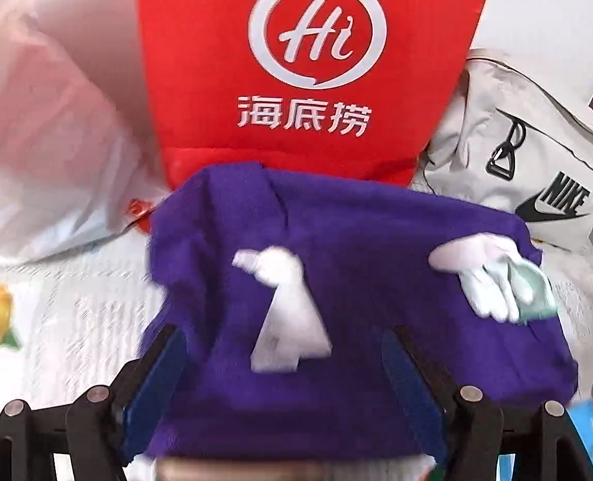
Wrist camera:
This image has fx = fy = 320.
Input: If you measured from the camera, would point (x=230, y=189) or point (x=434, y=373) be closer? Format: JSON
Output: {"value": "point (x=434, y=373)"}
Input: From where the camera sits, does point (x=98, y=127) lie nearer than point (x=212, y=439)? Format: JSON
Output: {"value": false}
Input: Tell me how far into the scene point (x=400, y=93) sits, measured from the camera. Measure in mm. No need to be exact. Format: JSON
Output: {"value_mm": 204}
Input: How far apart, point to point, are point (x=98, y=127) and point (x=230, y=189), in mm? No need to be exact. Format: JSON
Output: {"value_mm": 114}
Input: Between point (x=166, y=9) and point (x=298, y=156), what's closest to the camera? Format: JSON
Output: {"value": "point (x=166, y=9)"}
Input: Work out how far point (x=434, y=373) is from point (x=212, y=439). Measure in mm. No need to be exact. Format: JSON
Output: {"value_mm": 113}
